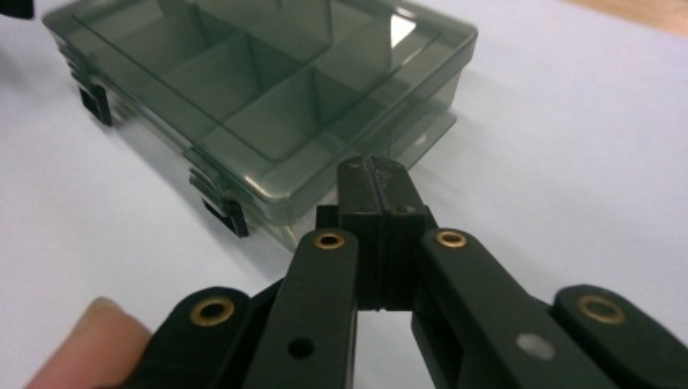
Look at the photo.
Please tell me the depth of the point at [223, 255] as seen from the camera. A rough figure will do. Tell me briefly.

Maybe 157 mm.

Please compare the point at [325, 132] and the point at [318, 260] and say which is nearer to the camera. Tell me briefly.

Pretty sure it's the point at [318, 260].

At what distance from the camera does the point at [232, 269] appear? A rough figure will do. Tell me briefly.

Its depth is about 153 mm.

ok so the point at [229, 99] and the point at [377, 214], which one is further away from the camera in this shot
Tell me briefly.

The point at [229, 99] lies farther out.

